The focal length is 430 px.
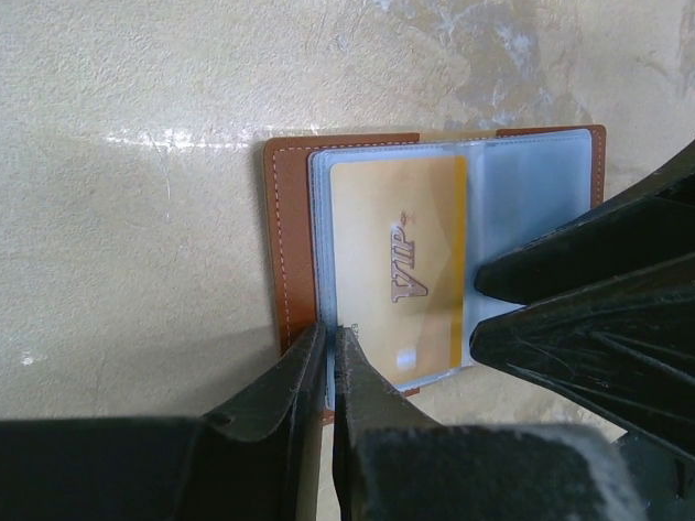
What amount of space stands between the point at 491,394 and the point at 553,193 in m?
0.10

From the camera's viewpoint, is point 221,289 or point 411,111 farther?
point 411,111

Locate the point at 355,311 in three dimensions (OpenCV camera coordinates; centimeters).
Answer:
(0.3, 1.8, 15.1)

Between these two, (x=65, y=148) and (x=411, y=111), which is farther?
(x=411, y=111)

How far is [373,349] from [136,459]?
13.0 cm

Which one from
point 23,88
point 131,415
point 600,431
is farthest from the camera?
point 600,431

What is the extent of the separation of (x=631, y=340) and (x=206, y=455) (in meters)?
0.12

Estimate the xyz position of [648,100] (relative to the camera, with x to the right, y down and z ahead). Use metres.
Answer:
(0.169, -0.090, 0.238)

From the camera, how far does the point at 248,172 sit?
134 millimetres

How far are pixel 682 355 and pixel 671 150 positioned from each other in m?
0.20

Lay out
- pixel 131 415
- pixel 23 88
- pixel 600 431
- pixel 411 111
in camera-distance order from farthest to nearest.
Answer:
pixel 600 431 > pixel 411 111 > pixel 131 415 > pixel 23 88

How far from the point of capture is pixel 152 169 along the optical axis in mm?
121

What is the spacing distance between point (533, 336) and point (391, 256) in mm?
53

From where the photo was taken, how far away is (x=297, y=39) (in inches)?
5.34

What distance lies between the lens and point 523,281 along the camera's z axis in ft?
0.54

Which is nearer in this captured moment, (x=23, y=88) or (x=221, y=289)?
(x=23, y=88)

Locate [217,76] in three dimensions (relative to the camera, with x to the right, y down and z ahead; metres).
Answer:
(-0.038, -0.054, 0.126)

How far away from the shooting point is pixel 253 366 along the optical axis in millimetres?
145

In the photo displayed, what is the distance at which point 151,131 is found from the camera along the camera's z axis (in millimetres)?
119

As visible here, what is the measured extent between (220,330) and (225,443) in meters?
0.10

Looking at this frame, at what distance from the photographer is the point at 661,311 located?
0.358 ft

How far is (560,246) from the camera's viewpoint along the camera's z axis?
0.16 m

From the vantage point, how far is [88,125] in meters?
0.11
